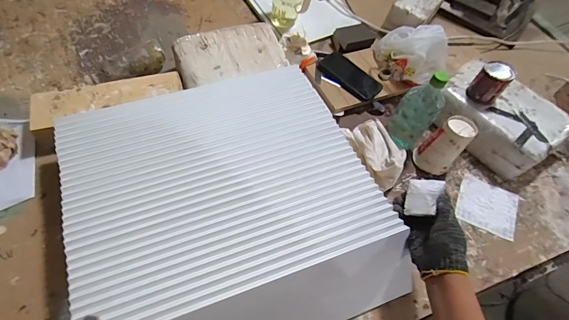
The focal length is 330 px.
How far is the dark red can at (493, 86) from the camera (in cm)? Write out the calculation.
Edges: (507, 63), (472, 102)
Real size ≈ 11.8 cm
Size in pixels = √((507 − 472)² + (102 − 63)²) = 52 px
Depth = focal length × real size / size in pixels = 330 × 11.8 / 52 = 74.9 cm
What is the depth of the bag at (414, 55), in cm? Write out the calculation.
Edges: (372, 55), (448, 55)
Real size ≈ 20.2 cm
Size in pixels = 448 − 372 = 76 px
Depth = focal length × real size / size in pixels = 330 × 20.2 / 76 = 87.7 cm
